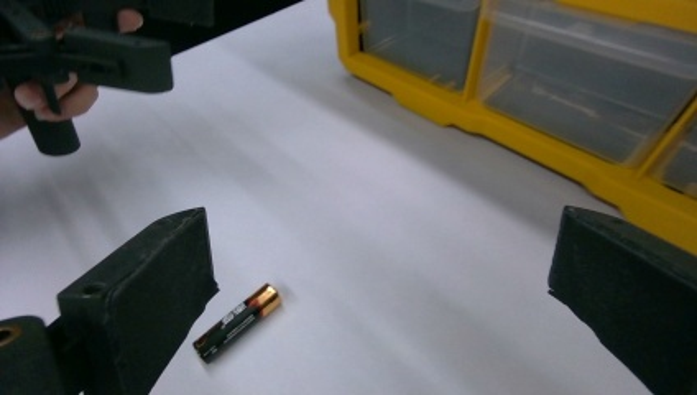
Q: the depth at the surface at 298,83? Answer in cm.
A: 35.9 cm.
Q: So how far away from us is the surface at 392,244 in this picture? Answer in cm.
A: 22.5 cm.
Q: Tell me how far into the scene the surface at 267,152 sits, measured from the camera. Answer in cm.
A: 29.3 cm.
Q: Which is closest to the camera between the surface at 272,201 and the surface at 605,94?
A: The surface at 605,94.
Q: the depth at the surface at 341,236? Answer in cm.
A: 23.3 cm.
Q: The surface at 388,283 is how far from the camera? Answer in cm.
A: 20.8 cm.
